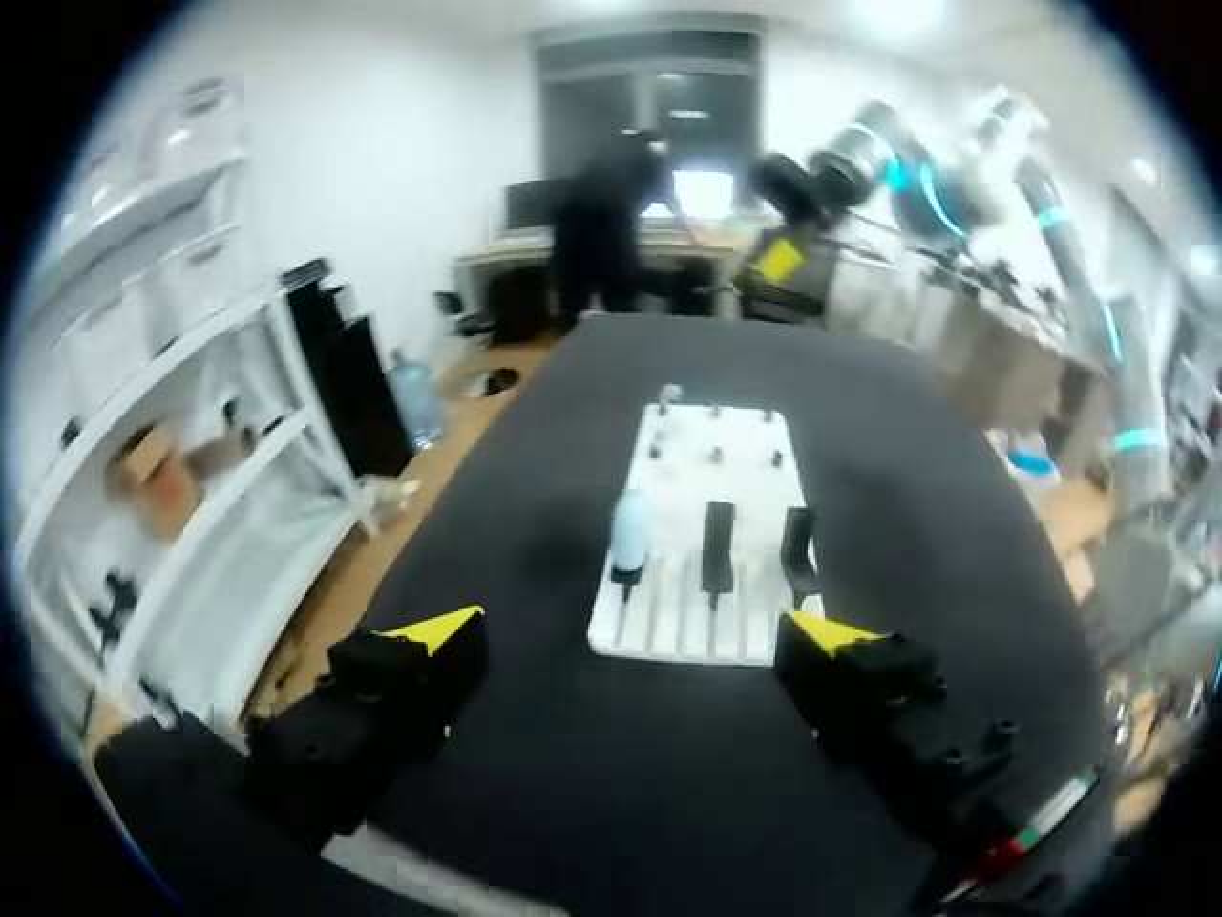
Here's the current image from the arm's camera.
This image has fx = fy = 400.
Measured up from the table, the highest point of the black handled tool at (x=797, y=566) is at 4.2 cm.
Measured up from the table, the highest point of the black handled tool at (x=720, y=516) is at 4.0 cm.
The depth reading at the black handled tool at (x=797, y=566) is 25.0 cm.
